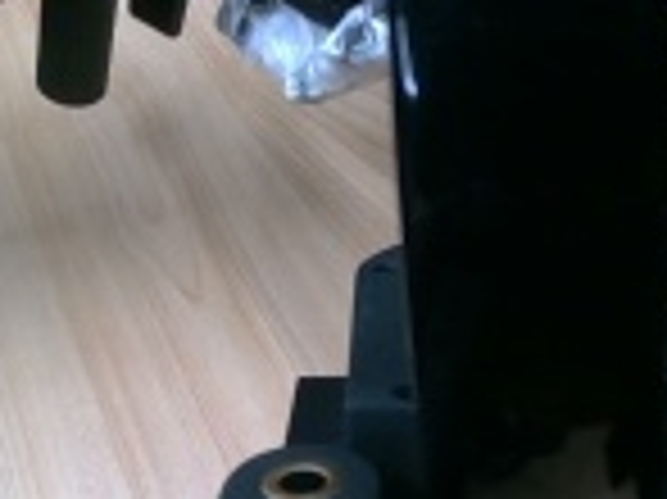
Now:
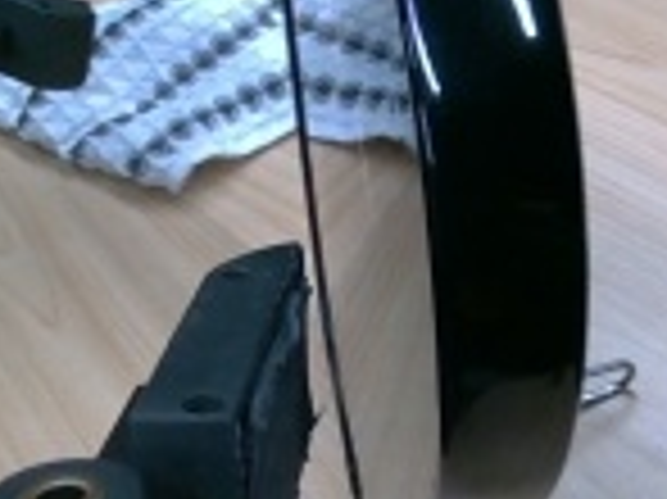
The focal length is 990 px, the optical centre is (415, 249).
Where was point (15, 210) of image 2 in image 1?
[173, 180]
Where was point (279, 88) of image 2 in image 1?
hidden
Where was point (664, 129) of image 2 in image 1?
out of view
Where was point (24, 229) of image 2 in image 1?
[179, 199]
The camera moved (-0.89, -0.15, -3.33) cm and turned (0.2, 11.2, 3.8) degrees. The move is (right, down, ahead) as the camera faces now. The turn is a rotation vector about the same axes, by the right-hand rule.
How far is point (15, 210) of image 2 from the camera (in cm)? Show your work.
In image 1: (173, 180)
Lens distortion: small
With the camera's turn undone = (173, 180) rotated by (-0.2, -11.2, -3.8) degrees = (-49, 203)
Parallax in x = -49 - 15 = -64 px
Pixels from centre = -49 - 415 = -464 px
Depth = (focal length * move right - pixels from centre * move ahead) / parallax = (990 * (-0.89) - (-464) * (-3.33)) / (-64) = (-881.1 - 1545.12) / (-64) = -2426.22 / (-64) = 37.9 cm
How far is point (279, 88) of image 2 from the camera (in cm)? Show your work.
In image 1: hidden, so can't triangulate
Estimated depth ~ 39.0 cm
